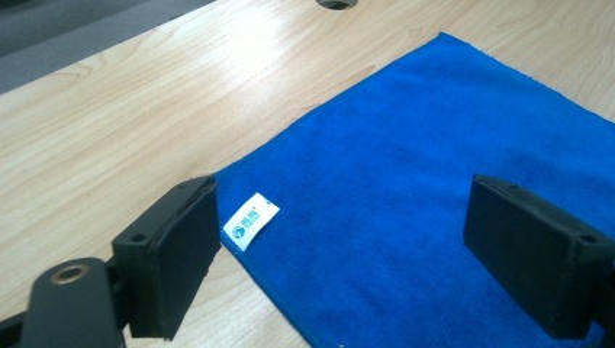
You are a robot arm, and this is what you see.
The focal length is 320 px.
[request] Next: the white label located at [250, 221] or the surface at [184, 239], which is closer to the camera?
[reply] The surface at [184, 239]
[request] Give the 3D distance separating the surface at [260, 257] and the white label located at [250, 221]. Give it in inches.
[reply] 1.0 in
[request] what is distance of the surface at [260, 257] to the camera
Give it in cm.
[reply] 19.2 cm
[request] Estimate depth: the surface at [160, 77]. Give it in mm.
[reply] 276 mm
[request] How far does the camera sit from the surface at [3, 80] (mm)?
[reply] 1083 mm
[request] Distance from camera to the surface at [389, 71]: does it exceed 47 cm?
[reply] No
